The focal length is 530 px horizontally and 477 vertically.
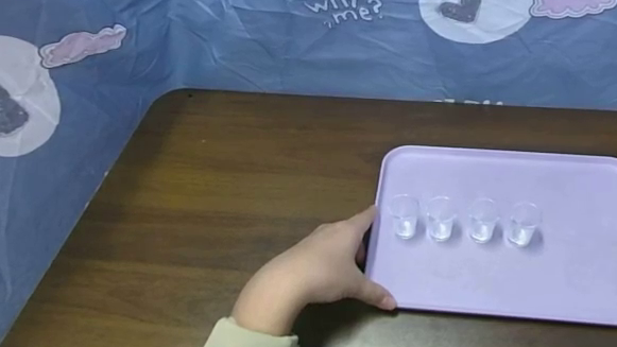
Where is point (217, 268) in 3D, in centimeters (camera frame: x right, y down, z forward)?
(-9.3, 10.8, 61.6)

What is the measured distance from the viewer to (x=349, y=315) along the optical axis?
0.552m

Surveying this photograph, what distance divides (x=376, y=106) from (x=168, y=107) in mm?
290

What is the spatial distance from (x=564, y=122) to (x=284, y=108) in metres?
0.387

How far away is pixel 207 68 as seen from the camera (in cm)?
74.1

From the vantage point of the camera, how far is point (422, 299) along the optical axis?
0.538m

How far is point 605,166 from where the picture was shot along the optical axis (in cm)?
59.6

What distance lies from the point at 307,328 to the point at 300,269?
0.119m

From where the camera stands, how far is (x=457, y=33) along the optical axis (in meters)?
0.585

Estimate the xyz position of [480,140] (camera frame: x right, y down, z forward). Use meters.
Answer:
(0.225, -0.047, 0.678)

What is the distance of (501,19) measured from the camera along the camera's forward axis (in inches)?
21.88

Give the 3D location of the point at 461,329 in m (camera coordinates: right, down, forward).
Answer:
(0.148, 0.165, 0.526)

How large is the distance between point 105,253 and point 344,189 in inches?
10.65

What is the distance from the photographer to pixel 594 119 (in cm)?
68.2

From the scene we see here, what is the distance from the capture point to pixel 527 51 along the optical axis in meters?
0.589

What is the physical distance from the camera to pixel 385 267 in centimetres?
56.9
